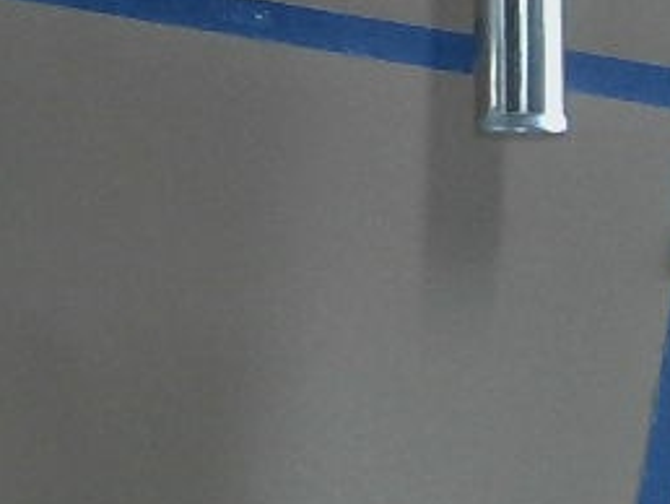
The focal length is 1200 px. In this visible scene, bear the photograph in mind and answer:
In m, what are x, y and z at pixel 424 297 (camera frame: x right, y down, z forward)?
(0.022, 0.011, 0.305)

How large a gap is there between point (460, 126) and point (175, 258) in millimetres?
79

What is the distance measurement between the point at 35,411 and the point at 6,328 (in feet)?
0.07

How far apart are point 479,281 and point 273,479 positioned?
2.84 inches

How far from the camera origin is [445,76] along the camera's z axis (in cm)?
29.9

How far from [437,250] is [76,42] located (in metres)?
0.10

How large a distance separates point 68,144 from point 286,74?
0.06m

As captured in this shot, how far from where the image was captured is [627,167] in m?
0.30

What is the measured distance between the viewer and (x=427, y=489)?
0.31 metres

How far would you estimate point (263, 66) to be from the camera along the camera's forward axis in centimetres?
29.8

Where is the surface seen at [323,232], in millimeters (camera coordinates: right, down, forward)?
(-3, -5, 303)

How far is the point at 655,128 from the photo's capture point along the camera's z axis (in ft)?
0.99

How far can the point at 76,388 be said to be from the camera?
12.09 inches

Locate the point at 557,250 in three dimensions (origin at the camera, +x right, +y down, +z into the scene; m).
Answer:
(0.055, -0.001, 0.304)

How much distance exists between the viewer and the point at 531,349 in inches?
12.08

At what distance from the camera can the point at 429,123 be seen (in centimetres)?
30.0

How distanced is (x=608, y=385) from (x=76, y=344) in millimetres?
134

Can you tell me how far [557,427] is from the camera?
309 mm
